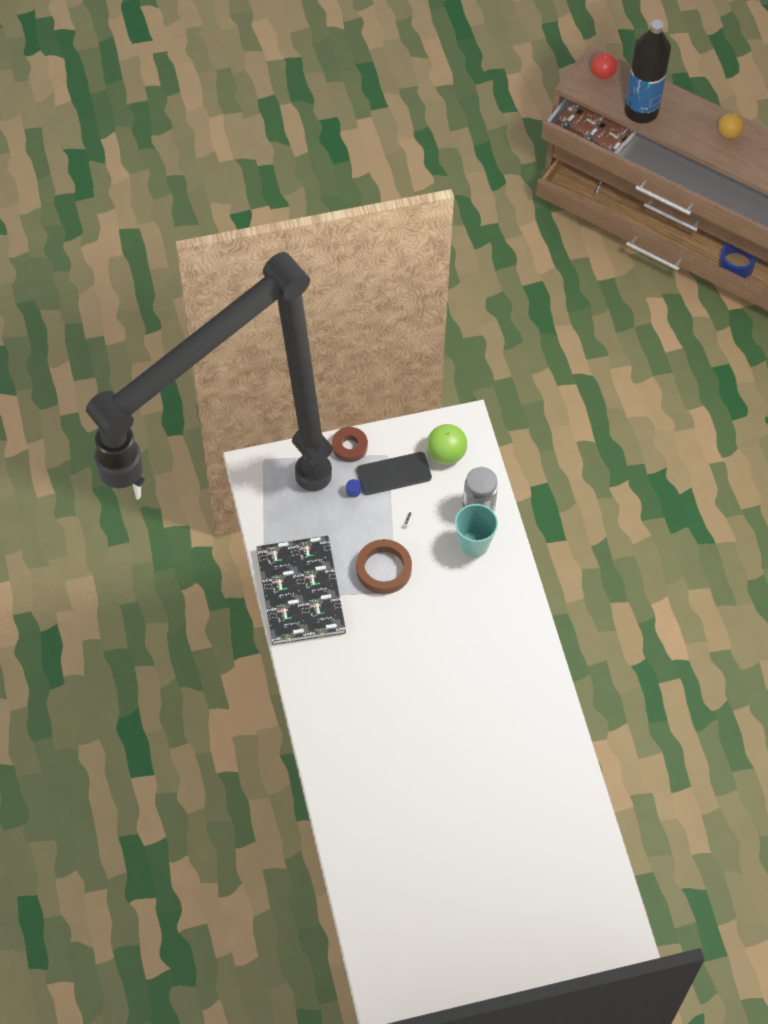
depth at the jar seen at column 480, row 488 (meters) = 3.8
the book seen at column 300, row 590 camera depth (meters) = 3.8
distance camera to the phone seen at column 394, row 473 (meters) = 4.0
